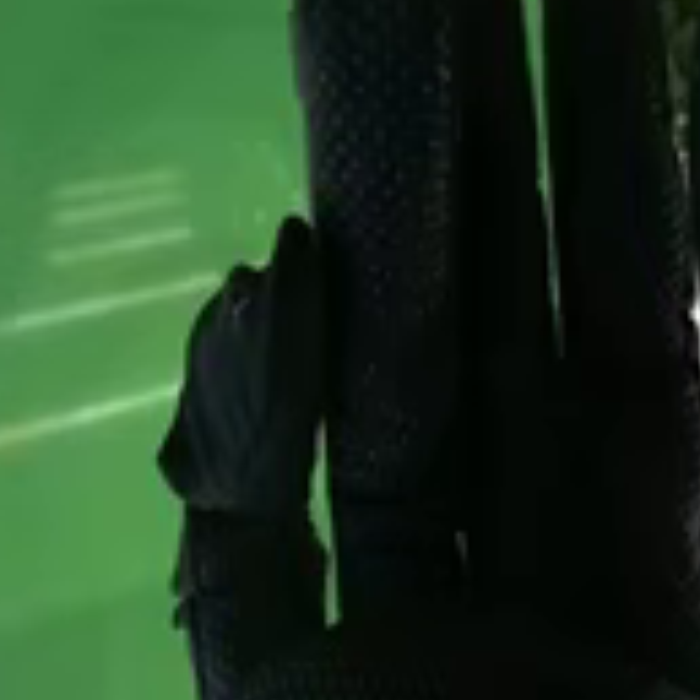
estimated depth of point (2, 263): 1067mm
viewer distance to point (122, 78): 1065mm
point (62, 208) distance from point (122, 78): 151mm
depth at point (132, 366): 1131mm
point (94, 241) distance from lens: 1090mm
camera range to point (241, 2): 1093mm
